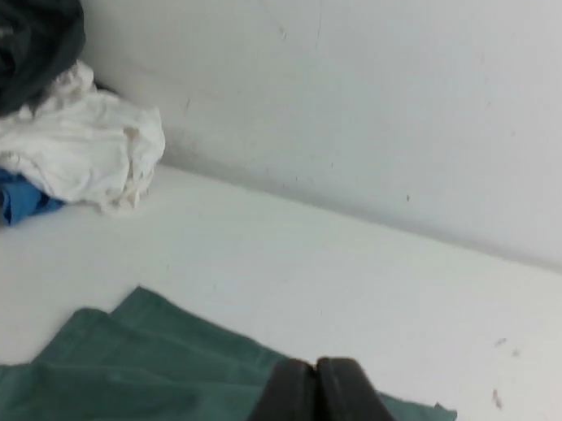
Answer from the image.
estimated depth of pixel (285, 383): 104mm
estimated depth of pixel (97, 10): 813mm
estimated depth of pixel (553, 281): 740mm
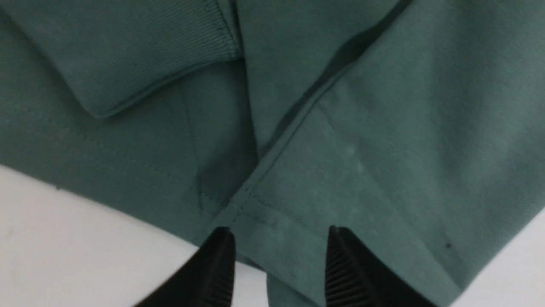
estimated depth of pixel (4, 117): 125mm
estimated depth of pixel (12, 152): 129mm
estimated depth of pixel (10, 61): 119mm
